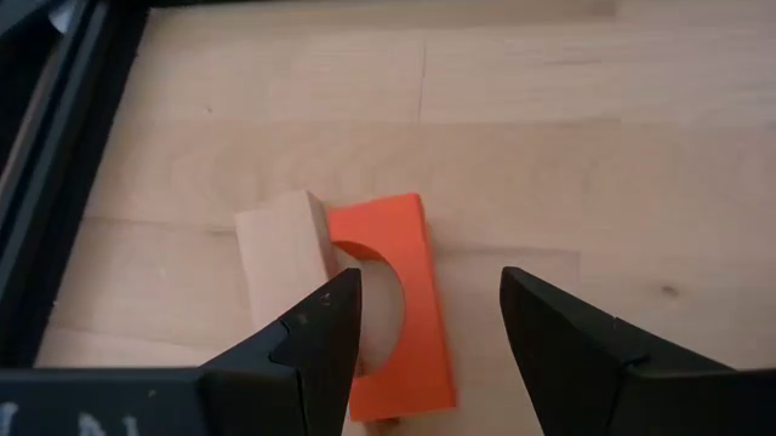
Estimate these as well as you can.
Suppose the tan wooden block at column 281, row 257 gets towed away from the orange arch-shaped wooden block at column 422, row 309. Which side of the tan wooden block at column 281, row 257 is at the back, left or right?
Right

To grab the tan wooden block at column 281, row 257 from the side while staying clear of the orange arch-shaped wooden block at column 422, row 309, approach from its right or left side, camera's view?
Left

